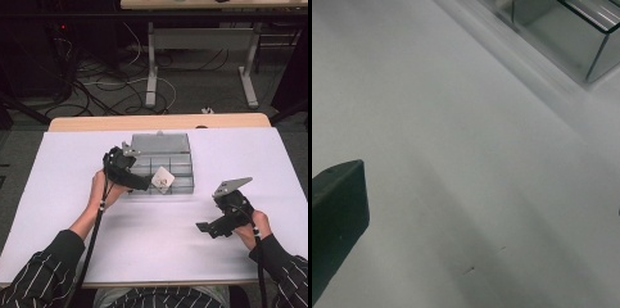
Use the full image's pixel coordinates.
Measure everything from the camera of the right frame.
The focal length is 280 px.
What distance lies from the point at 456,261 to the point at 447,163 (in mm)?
51

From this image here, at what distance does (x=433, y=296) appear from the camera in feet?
0.43

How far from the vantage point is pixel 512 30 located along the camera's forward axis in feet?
0.62

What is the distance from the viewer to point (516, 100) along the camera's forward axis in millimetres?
166

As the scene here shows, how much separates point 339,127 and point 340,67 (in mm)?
47

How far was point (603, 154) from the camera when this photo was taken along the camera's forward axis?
14.9 cm

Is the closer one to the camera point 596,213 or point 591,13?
point 596,213

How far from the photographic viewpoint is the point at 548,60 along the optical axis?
0.18 m

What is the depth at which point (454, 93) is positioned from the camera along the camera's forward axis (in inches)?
6.80

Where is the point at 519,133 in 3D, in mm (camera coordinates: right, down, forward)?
(30, -12, 158)

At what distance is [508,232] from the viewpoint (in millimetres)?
138

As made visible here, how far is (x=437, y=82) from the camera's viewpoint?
177 mm

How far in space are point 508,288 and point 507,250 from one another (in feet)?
0.05

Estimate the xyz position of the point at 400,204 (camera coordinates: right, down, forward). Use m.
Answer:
(-0.034, 0.027, 0.148)

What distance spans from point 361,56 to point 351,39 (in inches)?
0.74

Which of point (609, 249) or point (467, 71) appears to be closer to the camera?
point (609, 249)

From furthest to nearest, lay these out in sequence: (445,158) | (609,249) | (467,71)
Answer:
(467,71) > (445,158) > (609,249)

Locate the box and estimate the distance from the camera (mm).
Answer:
(588, 39), 133 mm
